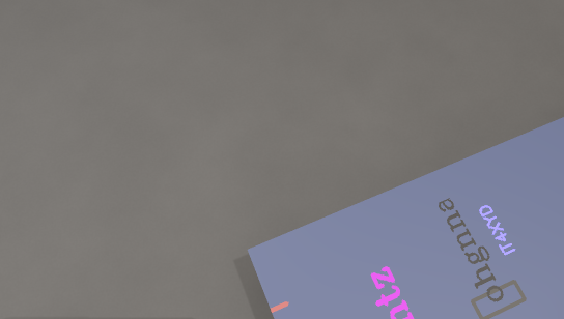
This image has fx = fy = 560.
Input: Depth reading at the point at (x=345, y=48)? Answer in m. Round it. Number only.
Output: 0.26
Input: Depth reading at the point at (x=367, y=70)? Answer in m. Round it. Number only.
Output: 0.25
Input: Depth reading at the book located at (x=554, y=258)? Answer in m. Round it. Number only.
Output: 0.18
